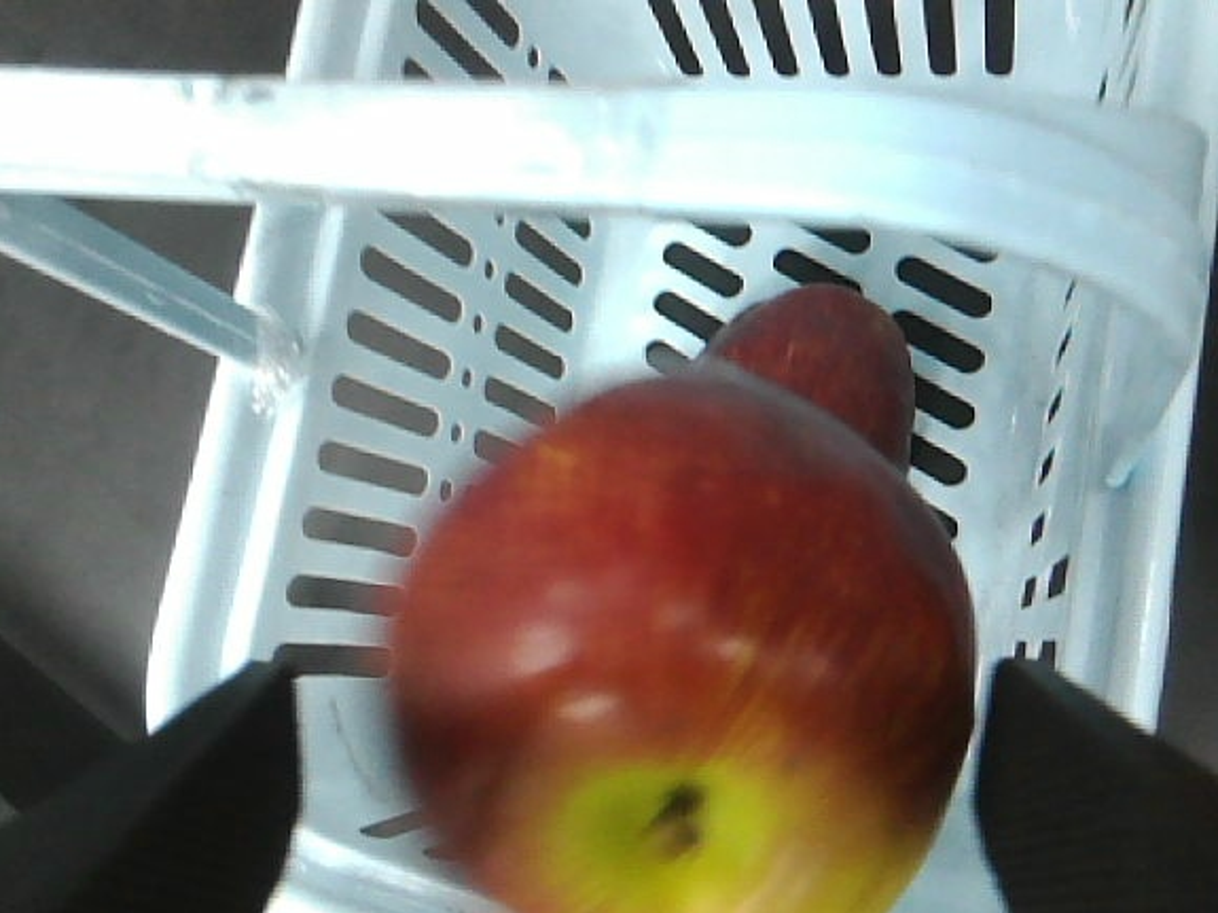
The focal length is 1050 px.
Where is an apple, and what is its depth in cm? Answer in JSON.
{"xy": [687, 651], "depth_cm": 10.4}
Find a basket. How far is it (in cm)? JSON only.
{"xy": [522, 200], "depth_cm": 11.4}
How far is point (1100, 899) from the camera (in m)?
0.10
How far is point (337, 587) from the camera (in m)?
0.28
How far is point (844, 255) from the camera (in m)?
0.35
